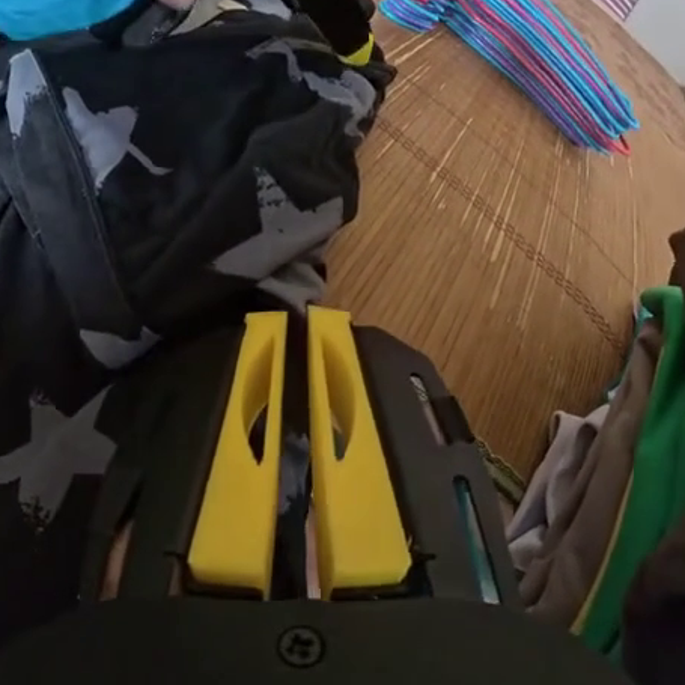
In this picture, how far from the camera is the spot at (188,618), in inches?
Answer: ~1.8 in
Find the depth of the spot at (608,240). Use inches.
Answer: ~16.9 in
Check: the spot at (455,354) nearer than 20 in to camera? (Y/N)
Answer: Y
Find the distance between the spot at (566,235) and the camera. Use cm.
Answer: ~38.8 cm
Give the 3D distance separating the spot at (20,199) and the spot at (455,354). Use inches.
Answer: ~10.9 in
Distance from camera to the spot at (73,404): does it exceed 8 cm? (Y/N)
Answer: Y
